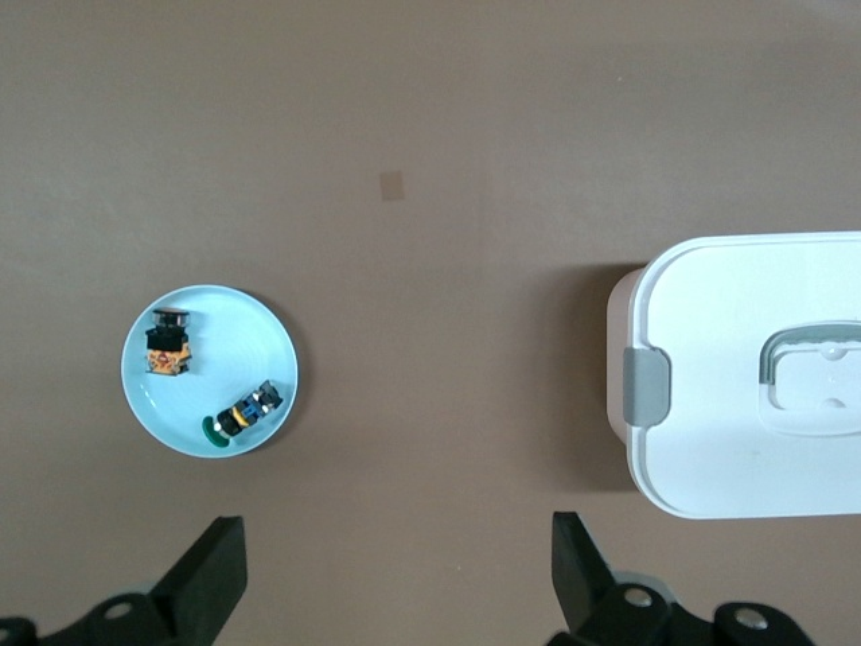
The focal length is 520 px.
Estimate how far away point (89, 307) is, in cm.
55.2
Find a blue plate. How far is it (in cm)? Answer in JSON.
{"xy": [240, 346], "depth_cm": 55.9}
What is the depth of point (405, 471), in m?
0.579
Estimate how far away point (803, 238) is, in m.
0.408
